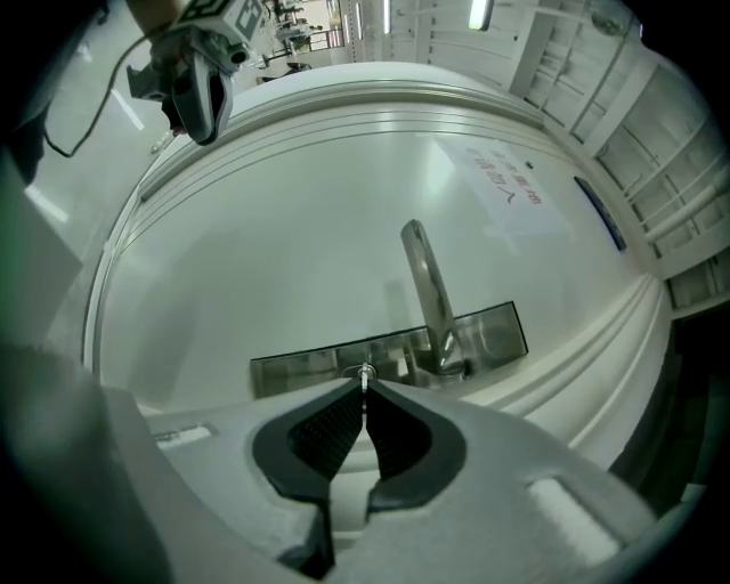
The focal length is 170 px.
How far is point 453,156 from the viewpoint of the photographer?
0.900ft

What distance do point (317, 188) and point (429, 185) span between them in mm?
186

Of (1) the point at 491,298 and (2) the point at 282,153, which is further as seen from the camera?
(2) the point at 282,153

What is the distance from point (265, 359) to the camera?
17.4 cm

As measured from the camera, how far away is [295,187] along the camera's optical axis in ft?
0.867

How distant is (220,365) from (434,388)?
0.261 meters

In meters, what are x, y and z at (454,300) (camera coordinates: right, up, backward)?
(0.101, -0.011, -0.187)

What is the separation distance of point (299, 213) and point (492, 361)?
0.323 metres

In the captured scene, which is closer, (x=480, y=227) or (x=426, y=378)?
(x=426, y=378)

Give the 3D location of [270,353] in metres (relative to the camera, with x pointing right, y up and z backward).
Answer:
(-0.113, -0.072, -0.179)

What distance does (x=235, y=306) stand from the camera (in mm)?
201

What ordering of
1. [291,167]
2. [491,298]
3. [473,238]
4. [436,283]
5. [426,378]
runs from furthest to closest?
[291,167] → [473,238] → [491,298] → [426,378] → [436,283]

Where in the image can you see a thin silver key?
[365,373]

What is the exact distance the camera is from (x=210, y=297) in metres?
0.208

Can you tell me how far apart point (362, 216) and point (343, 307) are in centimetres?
13.3

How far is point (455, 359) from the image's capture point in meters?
0.111

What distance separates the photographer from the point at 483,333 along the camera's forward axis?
0.547ft

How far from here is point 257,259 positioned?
0.221 m
